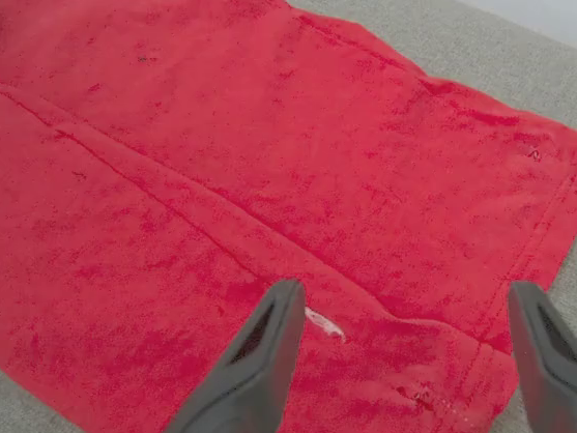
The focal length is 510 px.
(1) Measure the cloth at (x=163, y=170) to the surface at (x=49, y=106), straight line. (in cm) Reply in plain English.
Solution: Best guess: 7.0 cm.
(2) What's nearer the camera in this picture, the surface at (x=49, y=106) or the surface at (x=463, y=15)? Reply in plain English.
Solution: the surface at (x=49, y=106)
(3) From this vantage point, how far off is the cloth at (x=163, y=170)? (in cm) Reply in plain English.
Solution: Depth: 24.2 cm.
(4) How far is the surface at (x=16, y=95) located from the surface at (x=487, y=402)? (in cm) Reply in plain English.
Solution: I get 25.4 cm.
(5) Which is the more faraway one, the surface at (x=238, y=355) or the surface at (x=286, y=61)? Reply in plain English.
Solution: the surface at (x=286, y=61)
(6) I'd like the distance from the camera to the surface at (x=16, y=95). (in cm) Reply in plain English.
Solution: 27.5 cm, roughly.
